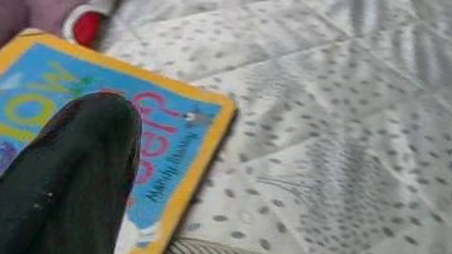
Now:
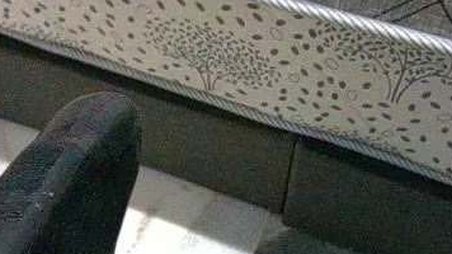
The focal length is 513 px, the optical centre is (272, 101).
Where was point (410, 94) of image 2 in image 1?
out of view
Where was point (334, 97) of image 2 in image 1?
out of view
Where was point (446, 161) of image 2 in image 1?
out of view
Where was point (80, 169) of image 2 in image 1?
on the gripper
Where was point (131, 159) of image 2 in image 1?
on the gripper
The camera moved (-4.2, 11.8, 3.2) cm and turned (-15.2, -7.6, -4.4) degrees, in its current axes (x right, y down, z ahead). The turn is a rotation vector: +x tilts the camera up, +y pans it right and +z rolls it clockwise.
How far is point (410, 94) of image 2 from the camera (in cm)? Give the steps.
In image 1: out of view, so can't triangulate
Depth ~ 34.3 cm
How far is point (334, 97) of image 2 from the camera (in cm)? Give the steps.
In image 1: out of view, so can't triangulate
Depth ~ 37.3 cm
